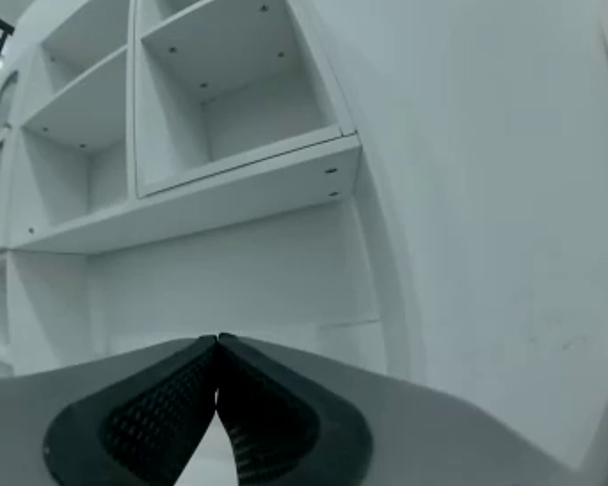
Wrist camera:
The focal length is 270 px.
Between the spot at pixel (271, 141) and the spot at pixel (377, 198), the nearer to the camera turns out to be the spot at pixel (377, 198).
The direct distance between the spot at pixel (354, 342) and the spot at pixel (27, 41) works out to 235.0 cm.
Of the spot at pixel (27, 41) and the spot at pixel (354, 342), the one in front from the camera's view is the spot at pixel (354, 342).
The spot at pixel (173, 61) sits 39.5 cm from the camera.
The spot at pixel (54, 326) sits 44.6 cm from the camera.
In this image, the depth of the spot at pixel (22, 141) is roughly 37.5 cm.
